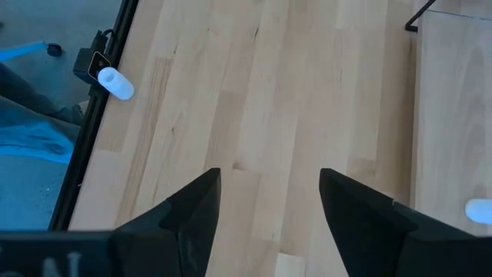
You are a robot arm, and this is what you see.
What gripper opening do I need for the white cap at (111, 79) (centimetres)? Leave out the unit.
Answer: 3.2
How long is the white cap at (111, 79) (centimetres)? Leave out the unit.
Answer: 6.4
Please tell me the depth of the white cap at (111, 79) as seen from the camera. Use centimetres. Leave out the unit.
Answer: 37.8
